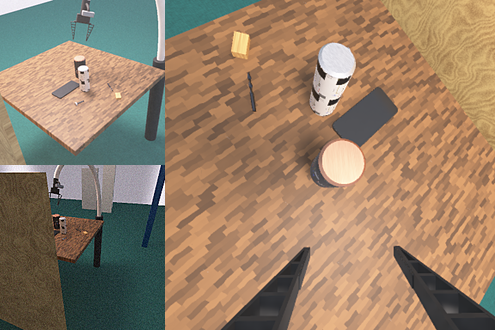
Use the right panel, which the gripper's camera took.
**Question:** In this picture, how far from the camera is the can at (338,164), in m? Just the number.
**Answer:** 0.22

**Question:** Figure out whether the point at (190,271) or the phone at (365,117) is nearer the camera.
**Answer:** point at (190,271)

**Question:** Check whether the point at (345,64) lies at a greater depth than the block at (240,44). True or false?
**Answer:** False.

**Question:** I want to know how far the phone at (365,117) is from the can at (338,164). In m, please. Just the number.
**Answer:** 0.19

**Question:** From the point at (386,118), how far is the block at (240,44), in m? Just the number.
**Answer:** 0.32

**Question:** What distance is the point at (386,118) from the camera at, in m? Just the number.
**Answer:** 0.38

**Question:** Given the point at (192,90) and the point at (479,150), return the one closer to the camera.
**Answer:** point at (192,90)

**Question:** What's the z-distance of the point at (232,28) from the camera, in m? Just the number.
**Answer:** 0.34

